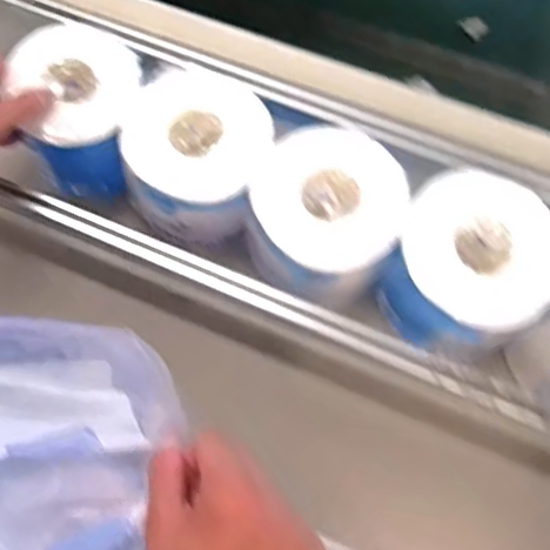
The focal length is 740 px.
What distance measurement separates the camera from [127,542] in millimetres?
435

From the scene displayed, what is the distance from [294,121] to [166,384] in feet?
0.771

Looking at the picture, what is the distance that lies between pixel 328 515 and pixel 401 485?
0.203 ft

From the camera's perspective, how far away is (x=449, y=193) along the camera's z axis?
0.554m

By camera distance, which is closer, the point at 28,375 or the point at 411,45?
the point at 28,375

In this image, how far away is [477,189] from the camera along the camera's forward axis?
555mm

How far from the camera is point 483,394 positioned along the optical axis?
1.778ft

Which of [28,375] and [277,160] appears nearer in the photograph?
[28,375]

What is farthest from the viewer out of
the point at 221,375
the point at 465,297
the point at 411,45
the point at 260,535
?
the point at 411,45

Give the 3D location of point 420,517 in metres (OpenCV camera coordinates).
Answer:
(0.105, 0.177, 0.592)

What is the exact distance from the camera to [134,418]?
463mm

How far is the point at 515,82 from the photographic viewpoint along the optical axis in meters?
1.665

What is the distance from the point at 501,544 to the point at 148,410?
0.901 feet

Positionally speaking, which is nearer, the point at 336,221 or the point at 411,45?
the point at 336,221

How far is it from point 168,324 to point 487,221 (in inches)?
11.05

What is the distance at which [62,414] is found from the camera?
18.01 inches

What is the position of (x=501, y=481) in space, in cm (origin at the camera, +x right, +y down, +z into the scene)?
(16.3, 14.8, 58.9)

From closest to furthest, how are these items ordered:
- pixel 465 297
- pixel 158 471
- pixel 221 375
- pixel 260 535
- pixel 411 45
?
pixel 260 535 < pixel 158 471 < pixel 465 297 < pixel 221 375 < pixel 411 45

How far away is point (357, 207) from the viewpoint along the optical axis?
54.8 centimetres

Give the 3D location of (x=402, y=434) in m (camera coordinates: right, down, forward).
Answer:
(0.097, 0.121, 0.610)

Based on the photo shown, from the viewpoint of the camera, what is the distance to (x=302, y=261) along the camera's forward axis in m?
0.541

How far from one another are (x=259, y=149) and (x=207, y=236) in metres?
0.106

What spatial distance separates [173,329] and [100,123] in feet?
0.646
